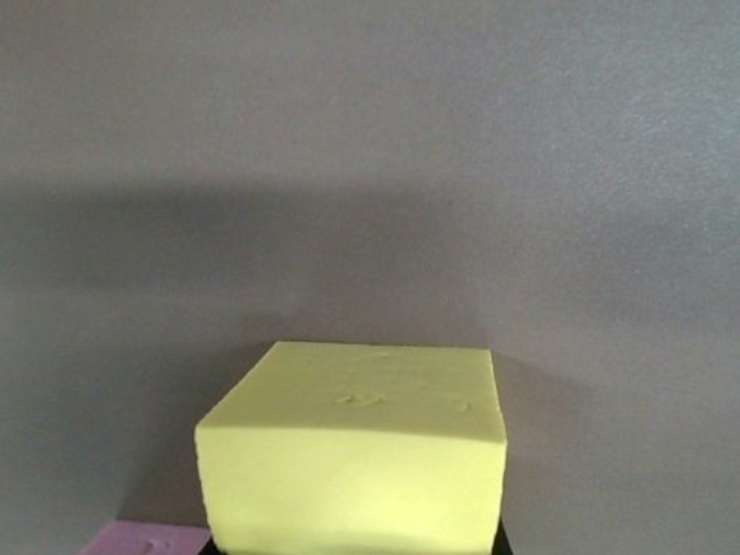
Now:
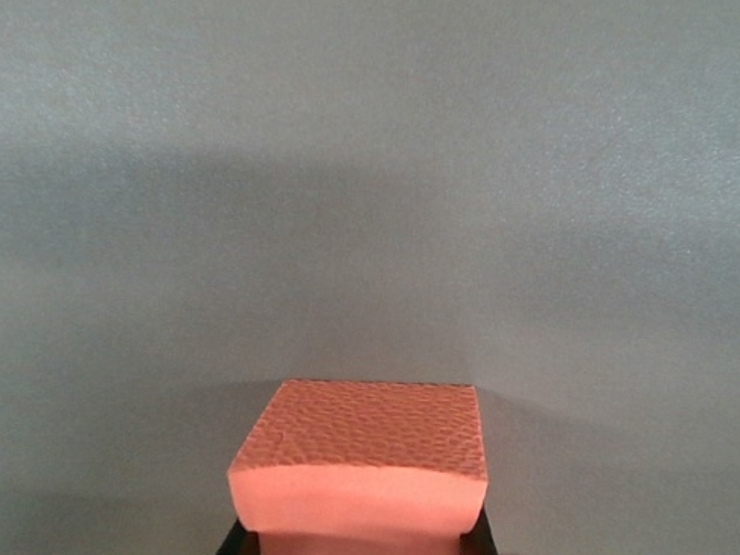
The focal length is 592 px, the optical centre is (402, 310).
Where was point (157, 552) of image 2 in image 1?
[179, 363]
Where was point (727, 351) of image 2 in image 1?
out of view
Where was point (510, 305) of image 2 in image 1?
[564, 11]
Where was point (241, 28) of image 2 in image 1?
out of view
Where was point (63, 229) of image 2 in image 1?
out of view
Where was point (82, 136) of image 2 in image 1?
out of view
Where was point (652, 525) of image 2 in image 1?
out of view
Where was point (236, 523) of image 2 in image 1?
on the gripper
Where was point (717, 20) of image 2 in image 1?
out of view
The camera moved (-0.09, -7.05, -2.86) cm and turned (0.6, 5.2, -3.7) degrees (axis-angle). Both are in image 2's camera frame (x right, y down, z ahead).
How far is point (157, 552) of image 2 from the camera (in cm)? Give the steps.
In image 1: (179, 363)
Lens distortion: small
With the camera's turn undone = (179, 363) rotated by (-0.6, -5.2, 3.7) degrees = (112, 355)
Parallax in y = 355 - 552 = -197 px
Pixels from centre = 355 - 310 = 45 px
Depth = (focal length × move down - pixels from centre × move ahead) / parallax = (592 × (-7.05) - 45 × (-2.86)) / (-197) = (-4173.6 - (-128.7)) / (-197) = -4044.9 / (-197) = 20.5 cm
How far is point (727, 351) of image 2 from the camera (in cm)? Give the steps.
In image 1: out of view, so can't triangulate
Estimated depth ≈ 18.2 cm
